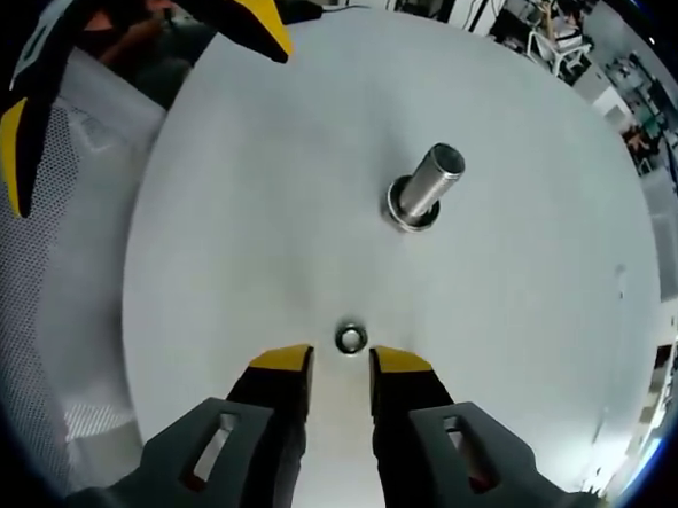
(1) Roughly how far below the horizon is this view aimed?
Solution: around 77°
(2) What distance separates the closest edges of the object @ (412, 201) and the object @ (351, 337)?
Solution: around 6.1 cm
